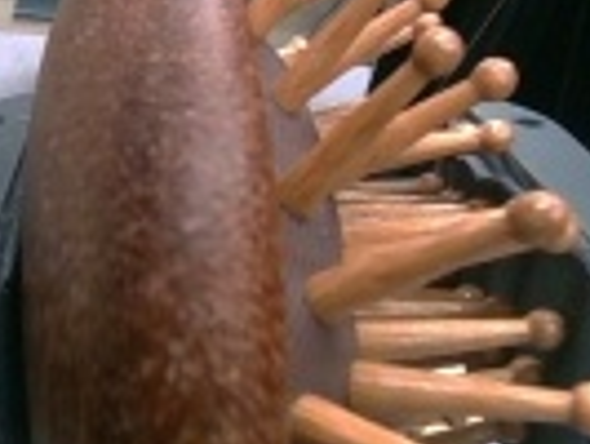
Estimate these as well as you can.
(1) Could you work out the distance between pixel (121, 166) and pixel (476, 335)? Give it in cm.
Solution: 4.0
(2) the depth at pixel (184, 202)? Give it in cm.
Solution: 7.0
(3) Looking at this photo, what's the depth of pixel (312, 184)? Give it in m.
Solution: 0.095
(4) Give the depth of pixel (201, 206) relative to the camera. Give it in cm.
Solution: 7.0
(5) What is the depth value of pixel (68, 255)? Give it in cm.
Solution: 7.2
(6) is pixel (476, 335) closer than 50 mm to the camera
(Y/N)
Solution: N
